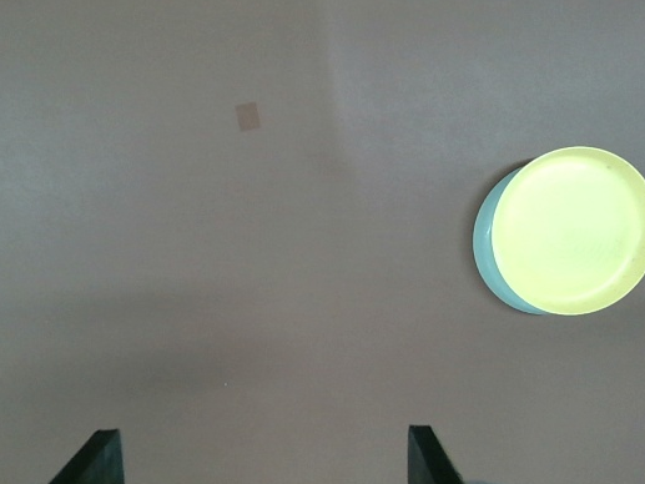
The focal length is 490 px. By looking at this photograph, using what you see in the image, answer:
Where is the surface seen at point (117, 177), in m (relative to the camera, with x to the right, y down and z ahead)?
(-0.237, -0.074, 0.549)

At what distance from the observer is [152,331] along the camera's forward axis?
567mm

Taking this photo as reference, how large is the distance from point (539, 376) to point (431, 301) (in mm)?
163

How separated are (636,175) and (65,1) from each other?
0.652 meters

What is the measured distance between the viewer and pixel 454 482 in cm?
11.6

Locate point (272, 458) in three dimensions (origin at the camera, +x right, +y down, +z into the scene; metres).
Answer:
(-0.062, 0.268, 0.587)

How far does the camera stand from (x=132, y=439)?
57.8 centimetres

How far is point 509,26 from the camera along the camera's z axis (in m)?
0.552

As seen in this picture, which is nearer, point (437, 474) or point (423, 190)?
point (437, 474)

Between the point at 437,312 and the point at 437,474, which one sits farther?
the point at 437,312

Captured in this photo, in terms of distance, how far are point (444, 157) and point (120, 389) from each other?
1.558 ft

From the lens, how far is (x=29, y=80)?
535 millimetres

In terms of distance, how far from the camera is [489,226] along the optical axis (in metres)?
0.541

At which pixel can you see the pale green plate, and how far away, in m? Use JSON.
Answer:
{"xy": [575, 232], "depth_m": 0.554}

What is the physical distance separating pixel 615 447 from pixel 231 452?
1.552 ft

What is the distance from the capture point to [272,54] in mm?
544

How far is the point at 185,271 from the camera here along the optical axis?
0.562 meters

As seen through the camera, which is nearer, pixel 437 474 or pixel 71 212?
pixel 437 474
